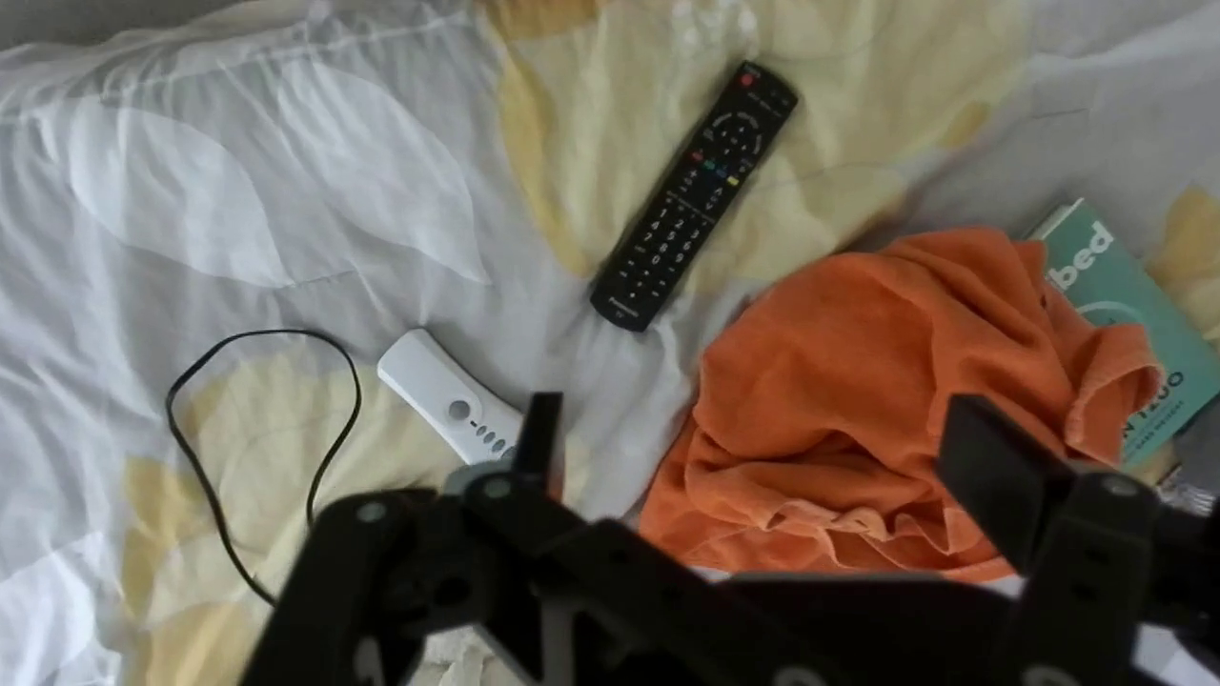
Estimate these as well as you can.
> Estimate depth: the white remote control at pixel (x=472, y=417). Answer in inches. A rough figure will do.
approx. 21in
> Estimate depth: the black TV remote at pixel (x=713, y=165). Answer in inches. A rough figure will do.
approx. 20in
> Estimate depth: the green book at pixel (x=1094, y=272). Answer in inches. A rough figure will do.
approx. 22in
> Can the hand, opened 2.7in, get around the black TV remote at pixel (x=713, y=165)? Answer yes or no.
yes
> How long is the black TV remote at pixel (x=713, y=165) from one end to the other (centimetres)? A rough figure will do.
approx. 21cm
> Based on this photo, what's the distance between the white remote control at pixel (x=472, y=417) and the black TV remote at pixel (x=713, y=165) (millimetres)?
approx. 258mm
